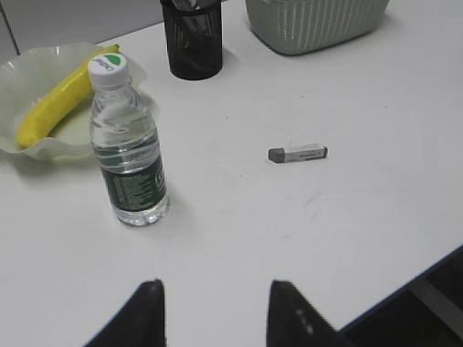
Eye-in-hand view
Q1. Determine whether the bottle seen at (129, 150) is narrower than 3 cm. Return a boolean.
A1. False

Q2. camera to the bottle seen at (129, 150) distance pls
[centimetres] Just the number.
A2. 38.0

